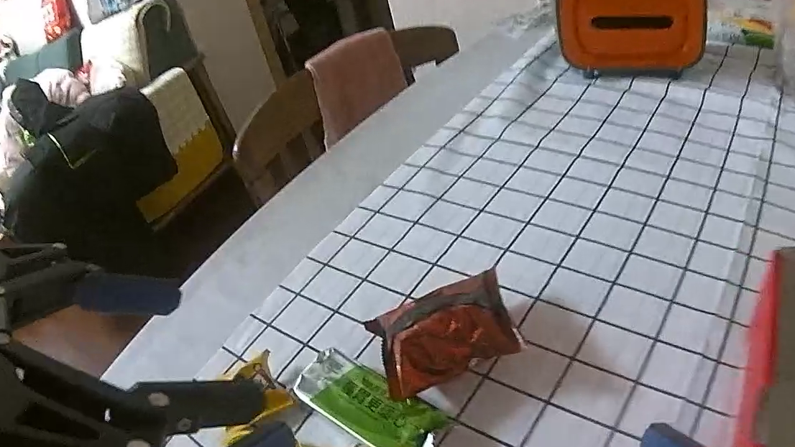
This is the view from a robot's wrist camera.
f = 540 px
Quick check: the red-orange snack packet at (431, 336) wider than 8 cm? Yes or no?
No.

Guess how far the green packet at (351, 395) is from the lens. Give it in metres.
0.344 m.

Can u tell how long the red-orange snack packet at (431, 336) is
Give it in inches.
3.4 in.

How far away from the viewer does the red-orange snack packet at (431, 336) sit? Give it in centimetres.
33.7 cm.

